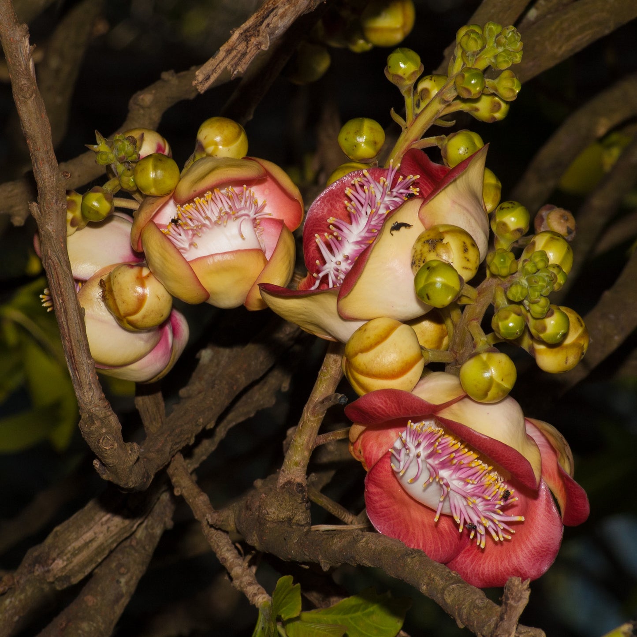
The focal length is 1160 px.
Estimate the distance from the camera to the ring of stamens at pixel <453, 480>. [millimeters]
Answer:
355 millimeters.
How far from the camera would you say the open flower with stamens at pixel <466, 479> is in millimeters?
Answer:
354 millimeters.
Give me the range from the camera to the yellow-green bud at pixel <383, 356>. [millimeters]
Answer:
337 millimeters.
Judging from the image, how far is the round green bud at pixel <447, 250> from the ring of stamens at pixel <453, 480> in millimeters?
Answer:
72 millimeters.
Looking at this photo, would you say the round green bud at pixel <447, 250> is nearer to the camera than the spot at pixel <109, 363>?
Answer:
Yes.
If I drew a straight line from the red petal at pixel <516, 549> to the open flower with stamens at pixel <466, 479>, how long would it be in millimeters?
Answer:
32 millimeters.
